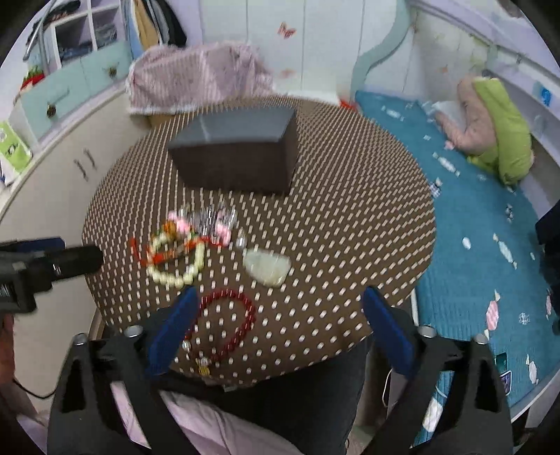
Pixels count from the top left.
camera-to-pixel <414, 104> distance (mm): 1241
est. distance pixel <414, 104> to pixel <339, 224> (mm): 1717
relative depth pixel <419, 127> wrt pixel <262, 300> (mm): 811
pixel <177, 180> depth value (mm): 284
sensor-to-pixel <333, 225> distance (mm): 227
